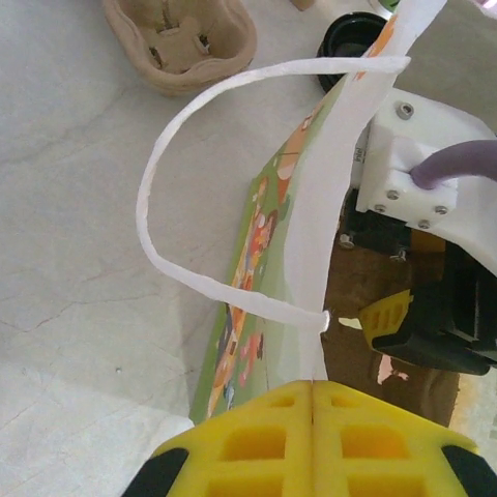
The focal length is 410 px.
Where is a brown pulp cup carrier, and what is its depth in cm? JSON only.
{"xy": [184, 46], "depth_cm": 35.7}
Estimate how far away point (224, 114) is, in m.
0.375
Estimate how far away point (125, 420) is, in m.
0.300
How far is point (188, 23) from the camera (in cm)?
35.9
